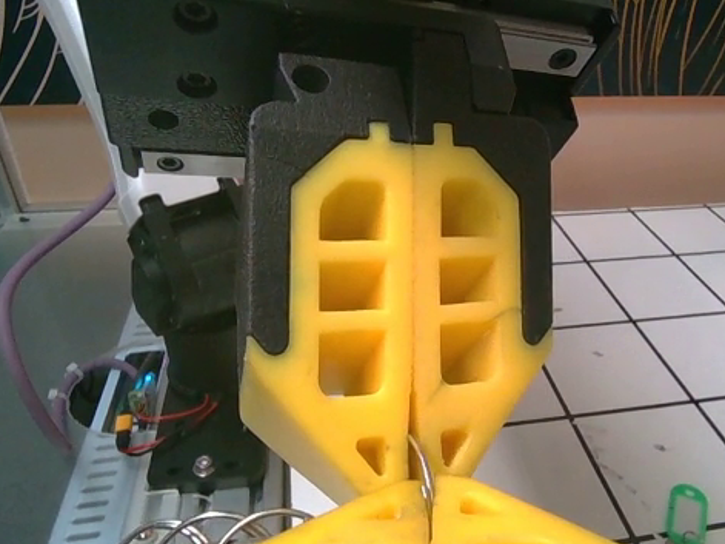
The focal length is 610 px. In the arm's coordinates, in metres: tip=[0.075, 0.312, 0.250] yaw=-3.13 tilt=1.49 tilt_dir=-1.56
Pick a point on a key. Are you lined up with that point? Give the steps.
Key: at (682, 515)
Spot straight below the gripper: (428, 511)
Gap right in the image ≈ 0.171 m
Gap up in the image ≈ 0.183 m
Image right, in the arm's axes = (cos(yaw), sin(yaw)) = (cos(-3.13), sin(-3.13)) = (-1.000, -0.012)
Image up, in the arm's axes = (-sin(yaw), cos(yaw)) = (0.012, -1.000)
Move = gap right × image right + gap up × image up = 0.171 × (-1.000, -0.012) + 0.183 × (0.012, -1.000) = (-0.169, -0.185) m
Goal = tip + move = (0.075, 0.312) + (-0.169, -0.185) = (-0.094, 0.127) m
Distance to move = √((-0.169)² + (-0.185)²) = 0.251 m
Lined up (within 0.02 m)? 0.251 ≥ 0.02, so no
